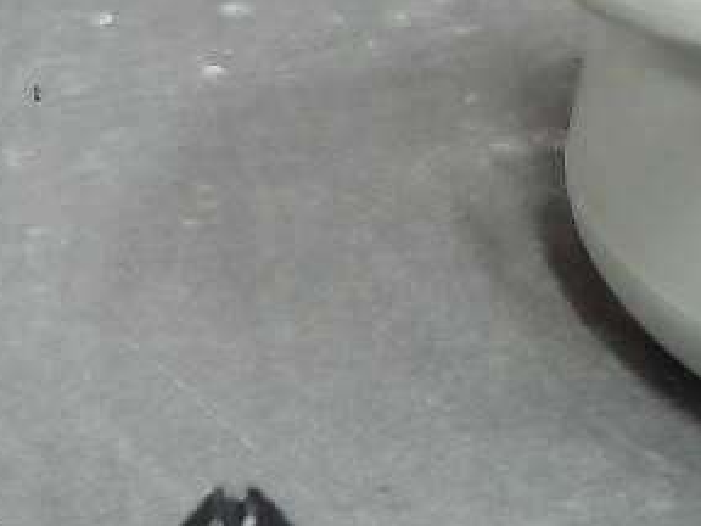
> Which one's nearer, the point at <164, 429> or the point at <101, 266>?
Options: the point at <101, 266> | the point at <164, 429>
the point at <164, 429>
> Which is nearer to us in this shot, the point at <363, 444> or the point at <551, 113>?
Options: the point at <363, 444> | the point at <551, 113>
the point at <363, 444>
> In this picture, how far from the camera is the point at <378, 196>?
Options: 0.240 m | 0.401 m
0.401 m
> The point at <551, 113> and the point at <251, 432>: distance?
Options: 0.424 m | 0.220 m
0.220 m
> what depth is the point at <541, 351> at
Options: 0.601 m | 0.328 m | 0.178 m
0.328 m
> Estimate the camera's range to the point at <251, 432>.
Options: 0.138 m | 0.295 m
0.295 m
